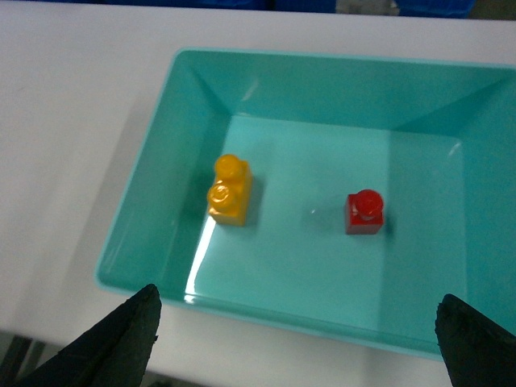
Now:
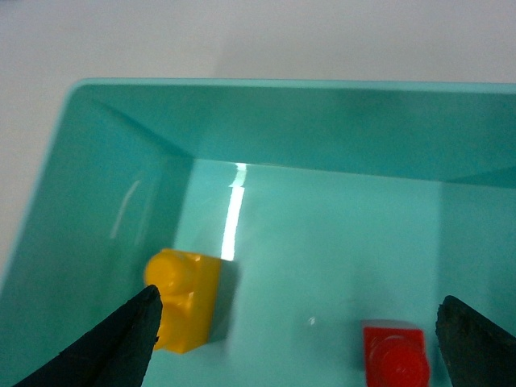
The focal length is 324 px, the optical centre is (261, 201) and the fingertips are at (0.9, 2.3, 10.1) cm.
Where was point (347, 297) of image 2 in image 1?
[334, 194]
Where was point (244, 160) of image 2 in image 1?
[264, 116]
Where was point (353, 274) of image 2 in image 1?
[337, 182]
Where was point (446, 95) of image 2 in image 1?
[392, 64]
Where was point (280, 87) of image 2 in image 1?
[293, 56]
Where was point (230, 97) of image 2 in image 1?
[264, 63]
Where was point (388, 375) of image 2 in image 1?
[363, 203]
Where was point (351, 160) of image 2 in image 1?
[333, 113]
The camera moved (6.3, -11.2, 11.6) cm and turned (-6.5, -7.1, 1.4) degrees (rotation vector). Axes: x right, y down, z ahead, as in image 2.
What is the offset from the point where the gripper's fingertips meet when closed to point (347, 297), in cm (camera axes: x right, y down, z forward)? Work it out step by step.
In image 1: (334, 194)
Lens distortion: small
Corrected for the turn = (334, 194) rotated by (6.5, 7.1, -1.4) degrees = (378, 154)
Parallax in y = 154 − 297 = -143 px
Pixels from centre = 154 − 201 = -47 px
Depth = (focal length × move down − pixels from centre × move ahead) / parallax = (324 × (-11.2) − (-47) × 11.6) / (-143) = (-3628.8 − (-545.2)) / (-143) = -3083.6 / (-143) = 21.6 cm
Right of the camera = (x − centre x) × depth / focal length = (347 − 261) × 21.6 / 324 = 5.7 cm
Down from the camera = (y − centre y) × depth / focal length = (297 − 201) × 21.6 / 324 = 6.4 cm
From the fingertips = (right, down, depth) − fingertips = (5.7, 6.4, 21.6) − (0.9, 2.3, 10.1) = (4.8, 4.1, 11.5) cm
Would closing now pinch that exact spot? no
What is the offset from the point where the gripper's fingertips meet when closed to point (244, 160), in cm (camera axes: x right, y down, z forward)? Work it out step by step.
In image 1: (264, 116)
Lens distortion: small
Corrected for the turn = (264, 116) rotated by (6.5, 7.1, -1.4) degrees = (303, 74)
Parallax in y = 74 − 160 = -86 px
Pixels from centre = 74 − 201 = -127 px
Depth = (focal length × move down − pixels from centre × move ahead) / parallax = (324 × (-11.2) − (-127) × 11.6) / (-86) = (-3628.8 − (-1473.2)) / (-86) = -2155.6 / (-86) = 25.1 cm
Right of the camera = (x − centre x) × depth / focal length = (244 − 261) × 25.1 / 324 = -1.3 cm
Down from the camera = (y − centre y) × depth / focal length = (160 − 201) × 25.1 / 324 = -3.2 cm
From the fingertips = (right, down, depth) − fingertips = (-1.3, -3.2, 25.1) − (0.9, 2.3, 10.1) = (-2.2, -5.5, 15.0) cm
Would closing now pinch that exact spot? no
